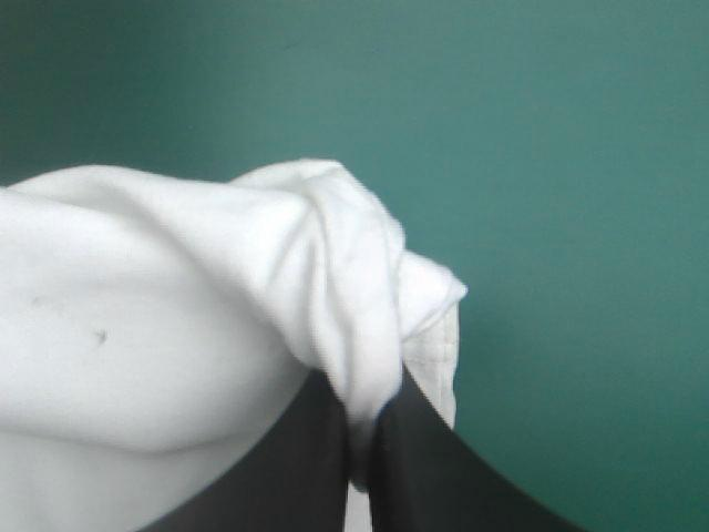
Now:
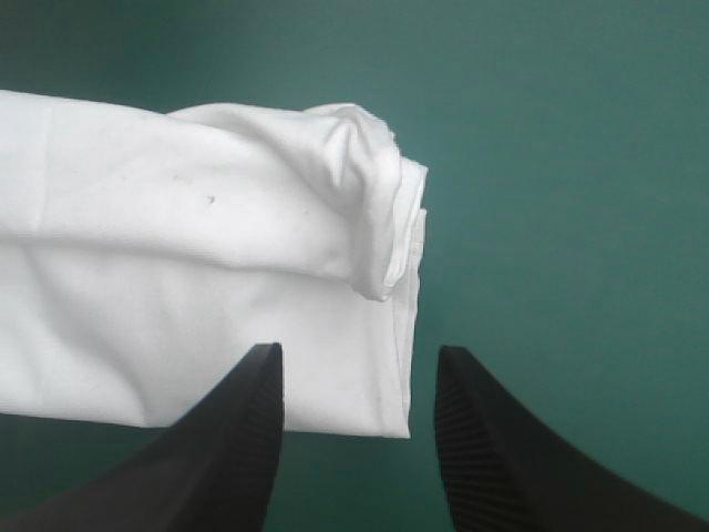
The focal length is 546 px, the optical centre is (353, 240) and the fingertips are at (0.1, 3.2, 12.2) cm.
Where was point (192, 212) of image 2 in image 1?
[70, 360]
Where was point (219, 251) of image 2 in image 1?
[124, 430]
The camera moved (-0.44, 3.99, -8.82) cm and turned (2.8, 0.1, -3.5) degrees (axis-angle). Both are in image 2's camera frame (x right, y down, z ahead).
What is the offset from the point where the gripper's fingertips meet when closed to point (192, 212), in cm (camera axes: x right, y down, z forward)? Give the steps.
Match in image 1: (70, 360)
Lens distortion: small
Without the rotation = (70, 360) rotated by (-2.8, -0.1, 3.5) degrees = (58, 371)
Disparity in y = 371 − 212 = 159 px
Pixels from centre = 371 − 240 = 131 px
Depth = (focal length × move down − pixels from centre × move ahead) ÷ disparity = (546 × 3.99 − 131 × (-8.82)) ÷ 159 = (2178.54 − (-1155.42)) ÷ 159 = 3333.96 ÷ 159 = 21.0 cm
Right of the camera = (x − centre x) × depth ÷ focal length = (192 − 353) × 21.0 ÷ 546 = -6.2 cm
Down from the camera = (y − centre y) × depth ÷ focal length = (212 − 240) × 21.0 ÷ 546 = -1.1 cm
Offset = (right, down, depth) − fingertips = (-6.2, -1.1, 21.0) − (0.1, 3.2, 12.2) = (-6.3, -4.3, 8.8) cm
Would closing now pinch that exact spot? no
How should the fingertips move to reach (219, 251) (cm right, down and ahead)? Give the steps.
Match in image 1: (124, 430)
Lens distortion: small
Without the rotation = (124, 430) rotated by (-2.8, -0.1, 3.5) degrees = (107, 446)
Disparity in y = 446 − 251 = 195 px
Pixels from centre = 446 − 240 = 206 px
Depth = (focal length × move down − pixels from centre × move ahead) ÷ disparity = (546 × 3.99 − 206 × (-8.82)) ÷ 195 = (2178.54 − (-1816.92)) ÷ 195 = 3995.46 ÷ 195 = 20.5 cm
Right of the camera = (x − centre x) × depth ÷ focal length = (219 − 353) × 20.5 ÷ 546 = -5.0 cm
Down from the camera = (y − centre y) × depth ÷ focal length = (251 − 240) × 20.5 ÷ 546 = 0.4 cm
Offset = (right, down, depth) − fingertips = (-5.0, 0.4, 20.5) − (0.1, 3.2, 12.2) = (-5.1, -2.8, 8.3) cm
Would closing now pinch that exact spot? no
